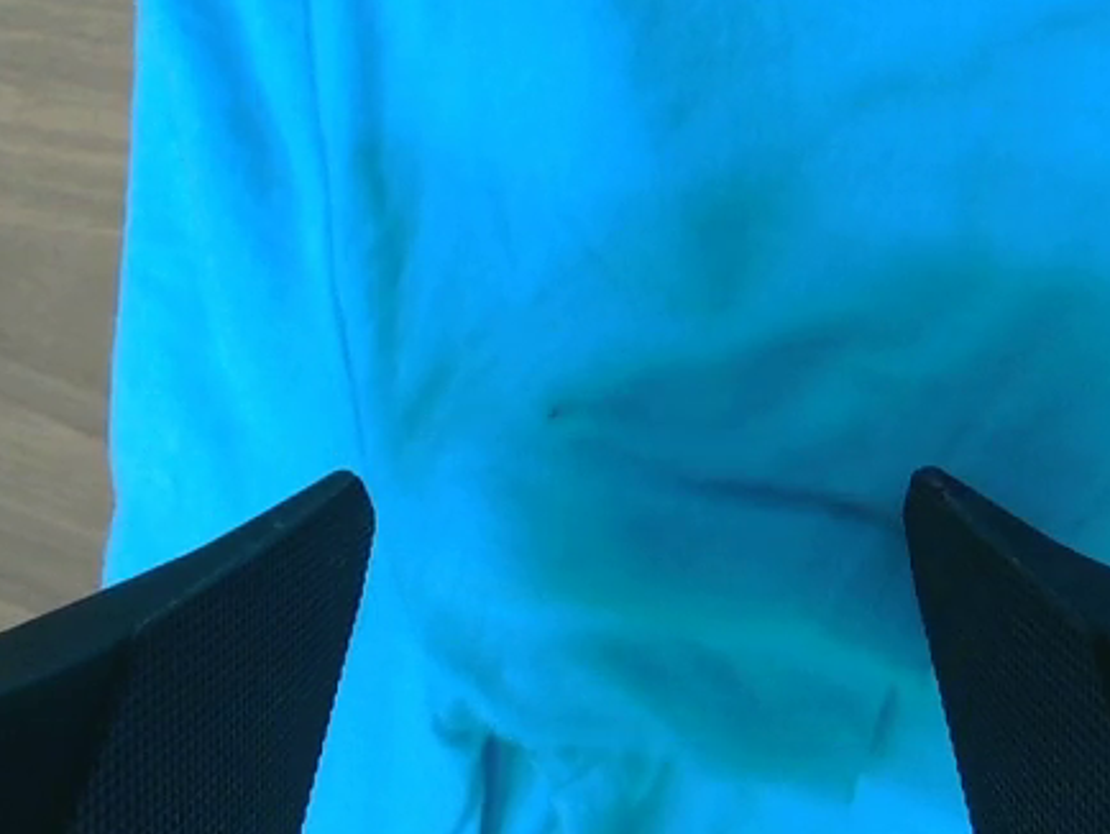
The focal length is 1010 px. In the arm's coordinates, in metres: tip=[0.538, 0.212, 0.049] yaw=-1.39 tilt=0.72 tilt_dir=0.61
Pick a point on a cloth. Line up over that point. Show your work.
Cloth: pixel (673, 141)
Where the gripper would land: (688, 439)
Error right in the image ≈ -0.001 m
Error up in the image ≈ 0.050 m
Image right, in the arm's axes = (cos(yaw), sin(yaw)) = (cos(-1.39), sin(-1.39)) = (0.180, -0.984)
Image up, in the arm's axes = (-sin(yaw), cos(yaw)) = (0.984, 0.180)
Move = error right × image right + error up × image up = -0.001 × (0.180, -0.984) + 0.050 × (0.984, 0.180) = (0.049, 0.010) m
Target = tip + move = (0.538, 0.212) + (0.049, 0.010) = (0.587, 0.222) m
Length of the move = √(0.049² + 0.010²) = 0.050 m
Lined up to begin with (within 0.02 m)? 0.050 ≥ 0.02, so no
